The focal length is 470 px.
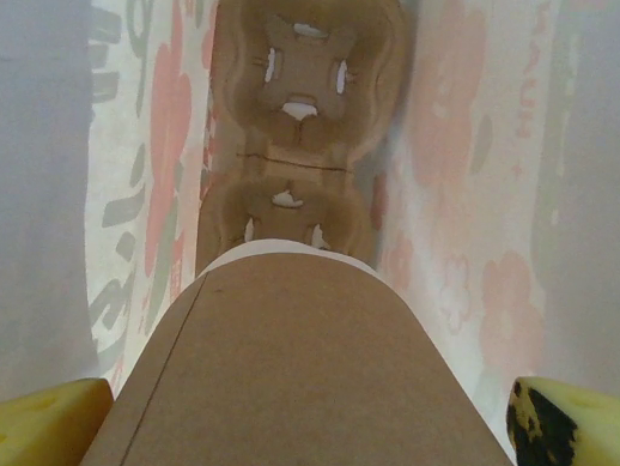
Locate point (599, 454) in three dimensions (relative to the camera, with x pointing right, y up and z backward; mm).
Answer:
(40, -31, -66)

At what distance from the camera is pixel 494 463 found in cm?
6.4

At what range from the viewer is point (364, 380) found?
0.228ft

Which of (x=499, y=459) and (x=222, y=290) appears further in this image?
(x=222, y=290)

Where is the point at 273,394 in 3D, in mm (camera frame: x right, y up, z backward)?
(-5, -22, -65)

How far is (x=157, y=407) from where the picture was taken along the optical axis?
2.48 inches

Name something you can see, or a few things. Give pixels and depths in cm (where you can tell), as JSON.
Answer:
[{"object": "takeout coffee", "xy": [297, 391], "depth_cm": 6.6}, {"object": "brown pulp cup carrier", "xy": [303, 66]}]

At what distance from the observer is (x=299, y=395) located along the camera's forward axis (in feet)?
0.213

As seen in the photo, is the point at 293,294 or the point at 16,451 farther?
the point at 293,294

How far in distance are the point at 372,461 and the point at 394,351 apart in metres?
0.022

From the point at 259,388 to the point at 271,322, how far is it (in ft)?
0.048

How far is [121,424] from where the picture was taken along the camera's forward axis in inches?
2.46

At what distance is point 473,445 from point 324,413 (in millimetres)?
21

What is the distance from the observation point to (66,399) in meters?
0.080

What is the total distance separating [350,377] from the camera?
0.070 meters

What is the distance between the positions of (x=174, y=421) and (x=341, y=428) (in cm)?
2.2

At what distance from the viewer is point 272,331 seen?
0.251 feet

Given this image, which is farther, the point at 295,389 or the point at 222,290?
the point at 222,290
